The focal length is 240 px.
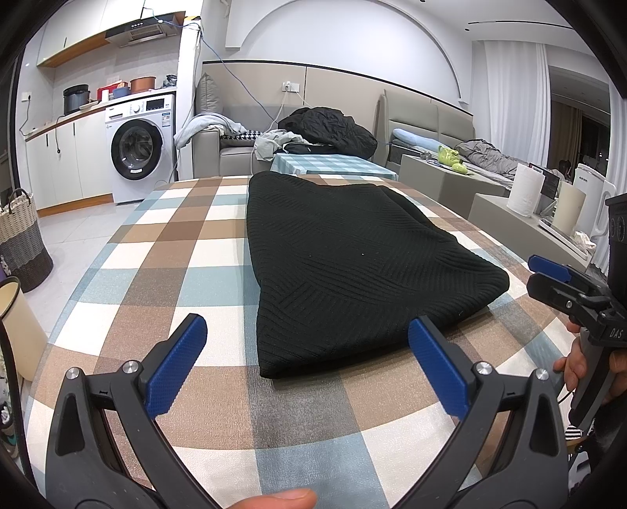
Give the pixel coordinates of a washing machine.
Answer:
[137, 151]

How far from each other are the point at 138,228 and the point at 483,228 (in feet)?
2.344

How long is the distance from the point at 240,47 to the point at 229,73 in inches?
15.58

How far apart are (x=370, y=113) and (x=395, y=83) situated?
2.232ft

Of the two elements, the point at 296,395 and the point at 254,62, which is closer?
the point at 296,395

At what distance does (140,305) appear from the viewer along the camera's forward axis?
0.648ft

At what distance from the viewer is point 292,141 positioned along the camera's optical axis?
1700 mm

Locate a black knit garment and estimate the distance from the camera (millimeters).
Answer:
(345, 255), 284 millimeters

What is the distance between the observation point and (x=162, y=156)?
5.899 feet

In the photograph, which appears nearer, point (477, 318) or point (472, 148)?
point (477, 318)

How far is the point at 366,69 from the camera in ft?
8.310

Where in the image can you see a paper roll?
(525,196)

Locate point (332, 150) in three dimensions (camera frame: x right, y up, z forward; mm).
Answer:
(213, 769, 1832)

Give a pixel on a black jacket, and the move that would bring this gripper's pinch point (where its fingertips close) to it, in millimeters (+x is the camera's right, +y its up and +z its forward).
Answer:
[329, 131], offset (204, 1022, 1775)

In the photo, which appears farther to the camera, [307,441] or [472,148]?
[472,148]

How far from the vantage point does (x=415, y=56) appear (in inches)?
99.34

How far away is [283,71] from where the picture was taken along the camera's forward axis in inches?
92.36

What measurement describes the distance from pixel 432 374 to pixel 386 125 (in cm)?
331.4

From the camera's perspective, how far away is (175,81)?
161.2 cm

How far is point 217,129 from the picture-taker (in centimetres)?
163.3

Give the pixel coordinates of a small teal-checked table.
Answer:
(333,165)

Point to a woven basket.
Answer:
[20, 243]

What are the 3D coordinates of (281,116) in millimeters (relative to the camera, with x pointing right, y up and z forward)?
(-283, 1518, 2519)
